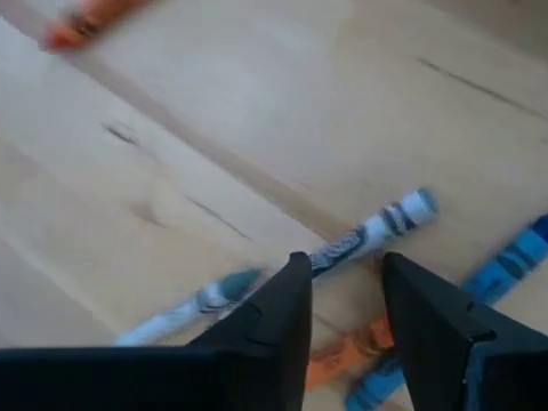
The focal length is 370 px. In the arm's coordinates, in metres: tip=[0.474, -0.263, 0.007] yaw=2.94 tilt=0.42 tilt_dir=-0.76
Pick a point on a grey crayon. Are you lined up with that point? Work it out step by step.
Grey crayon: pixel (375, 233)
Where the gripper would land: (357, 265)
Gap right in the image ≈ 0.006 m
Gap up in the image ≈ 0.011 m
Image right, in the arm's axes = (cos(yaw), sin(yaw)) = (cos(2.94), sin(2.94)) = (-0.980, 0.200)
Image up, in the arm's axes = (-sin(yaw), cos(yaw)) = (-0.200, -0.980)
Move = gap right × image right + gap up × image up = 0.006 × (-0.980, 0.200) + 0.011 × (-0.200, -0.980) = (-0.008, -0.010) m
New position = tip + move = (0.474, -0.263) + (-0.008, -0.010) = (0.466, -0.273) m
Length of the move = √((-0.008)² + (-0.010)²) = 0.013 m
Lined up (within 0.02 m)? 0.013 < 0.02, so yes
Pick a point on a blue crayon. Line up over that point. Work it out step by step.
Blue crayon: pixel (529, 244)
Where the gripper would land: (357, 265)
Gap right in the image ≈ 0.046 m
Gap up in the image ≈ 0.011 m
Image right, in the arm's axes = (cos(yaw), sin(yaw)) = (cos(2.94), sin(2.94)) = (-0.980, 0.200)
Image up, in the arm's axes = (-sin(yaw), cos(yaw)) = (-0.200, -0.980)
Move = gap right × image right + gap up × image up = 0.046 × (-0.980, 0.200) + 0.011 × (-0.200, -0.980) = (-0.047, -0.002) m
New position = tip + move = (0.474, -0.263) + (-0.047, -0.002) = (0.427, -0.265) m
Length of the move = √((-0.047)² + (-0.002)²) = 0.047 m
Lined up to begin with (within 0.02 m)? 0.047 ≥ 0.02, so no
